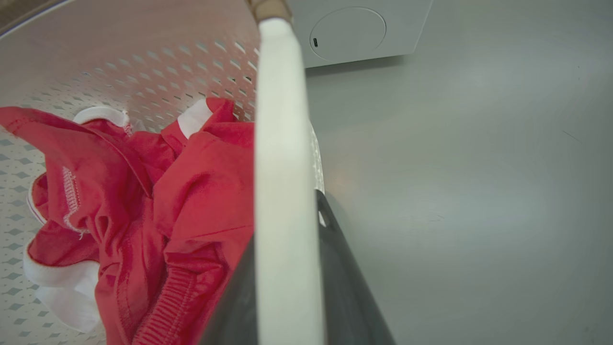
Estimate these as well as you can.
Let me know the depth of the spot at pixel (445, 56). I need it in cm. 37.1cm
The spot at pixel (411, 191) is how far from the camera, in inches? 14.4in
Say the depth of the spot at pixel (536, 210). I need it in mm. 316mm
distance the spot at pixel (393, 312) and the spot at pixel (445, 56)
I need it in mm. 403mm
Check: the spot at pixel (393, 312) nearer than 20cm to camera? No
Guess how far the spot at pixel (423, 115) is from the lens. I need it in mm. 374mm
